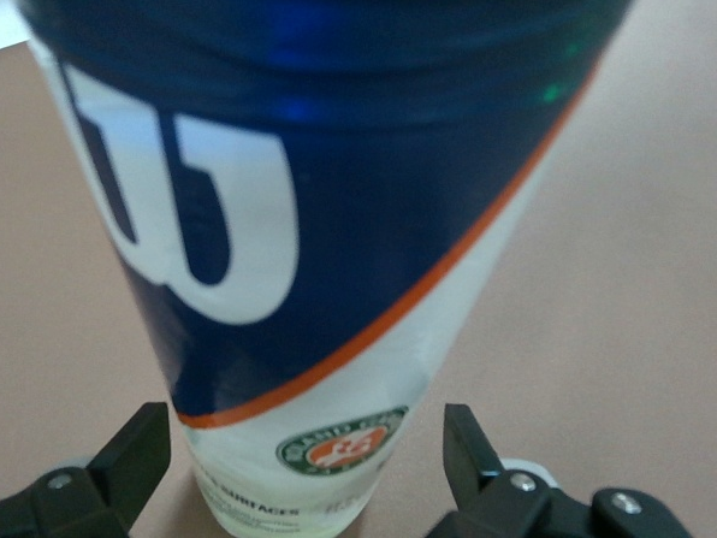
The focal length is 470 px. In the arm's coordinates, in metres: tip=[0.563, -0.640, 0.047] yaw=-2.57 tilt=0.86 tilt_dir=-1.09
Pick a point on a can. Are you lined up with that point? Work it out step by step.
Can: at (308, 260)
Where the gripper would land if lowered straight down: (306, 430)
Error right in the picture: about -0.004 m
Error up in the picture: about -0.010 m, ignoring height (the point only appears above the landing spot because of the viewpoint)
Picture right, in the arm's axes = (cos(yaw), sin(yaw)) = (cos(-2.57), sin(-2.57)) = (-0.841, -0.541)
Picture up, in the arm's axes = (-sin(yaw), cos(yaw)) = (0.541, -0.841)
Move = error right * picture right + error up * picture up = -0.004 * (-0.841, -0.541) + (-0.010) * (0.541, -0.841) = (-0.002, 0.011) m
Target = tip + move = (0.563, -0.640) + (-0.002, 0.011) = (0.561, -0.629) m
Length of the move = sqrt((-0.002)^2 + 0.011^2) = 0.011 m
Lined up (within 0.02 m)? 0.011 < 0.02, so yes
